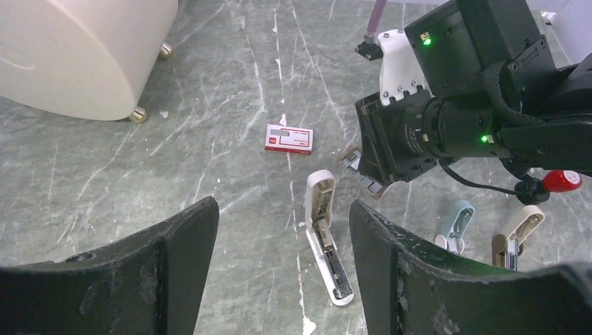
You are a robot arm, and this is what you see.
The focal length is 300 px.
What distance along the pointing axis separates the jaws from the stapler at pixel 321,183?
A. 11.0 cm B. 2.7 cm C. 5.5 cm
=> A.
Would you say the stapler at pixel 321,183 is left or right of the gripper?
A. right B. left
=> A.
